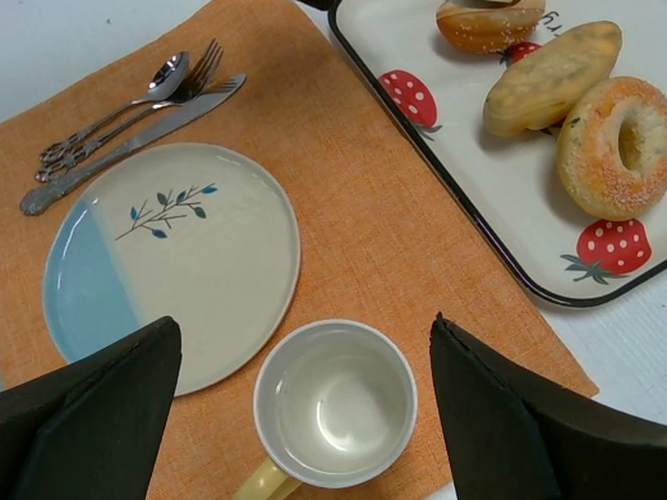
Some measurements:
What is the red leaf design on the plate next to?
The leaves are blue, not red; they're beside a light blue section.
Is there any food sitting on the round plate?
No, the round plate is empty.
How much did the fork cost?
The photo can't show its price.
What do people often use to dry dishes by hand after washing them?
A tea towel.
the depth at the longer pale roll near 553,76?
About 36.7 cm.
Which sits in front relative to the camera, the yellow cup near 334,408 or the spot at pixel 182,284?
I'd say the yellow cup near 334,408.
